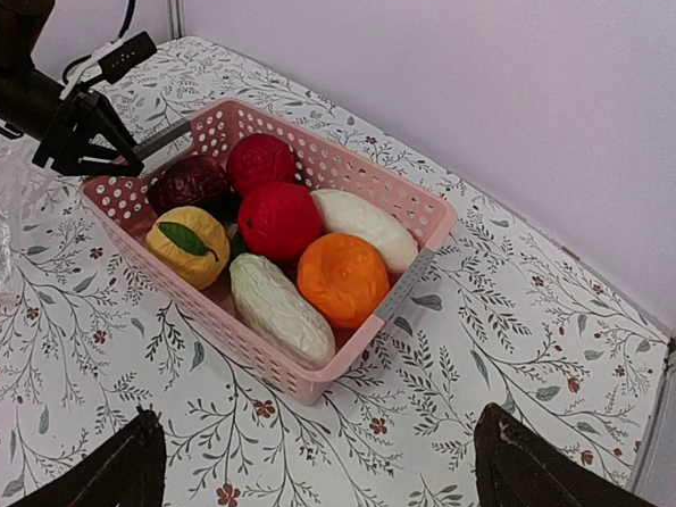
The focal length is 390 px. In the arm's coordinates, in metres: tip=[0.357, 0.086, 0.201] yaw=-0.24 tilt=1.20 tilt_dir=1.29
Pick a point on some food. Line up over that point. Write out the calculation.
Food: at (270, 305)
Spot straight below the gripper: (296, 493)
Offset right in the picture: about -0.021 m
Offset up in the picture: about 0.130 m
Picture right, in the arm's axes = (cos(yaw), sin(yaw)) = (cos(-0.24), sin(-0.24)) = (0.971, -0.238)
Picture up, in the arm's axes = (-sin(yaw), cos(yaw)) = (0.238, 0.971)
Move = offset right * picture right + offset up * picture up = -0.021 * (0.971, -0.238) + 0.130 * (0.238, 0.971) = (0.011, 0.131) m
New position = tip + move = (0.357, 0.086) + (0.011, 0.131) = (0.368, 0.217) m
Length of the move = sqrt(0.011^2 + 0.131^2) = 0.131 m
Lined up before the move (within 0.02 m)? 0.131 >= 0.02, so no
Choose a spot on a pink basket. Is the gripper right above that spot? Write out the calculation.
Pink basket: at (116, 199)
Spot straight below the gripper: (296, 493)
Offset right in the picture: about -0.185 m
Offset up in the picture: about 0.243 m
Picture right, in the arm's axes = (cos(yaw), sin(yaw)) = (cos(-0.24), sin(-0.24)) = (0.971, -0.238)
Picture up, in the arm's axes = (-sin(yaw), cos(yaw)) = (0.238, 0.971)
Move = offset right * picture right + offset up * picture up = -0.185 * (0.971, -0.238) + 0.243 * (0.238, 0.971) = (-0.122, 0.280) m
New position = tip + move = (0.357, 0.086) + (-0.122, 0.280) = (0.235, 0.366) m
Length of the move = sqrt((-0.122)^2 + 0.280^2) = 0.305 m
Lined up (within 0.02 m)? 0.305 >= 0.02, so no
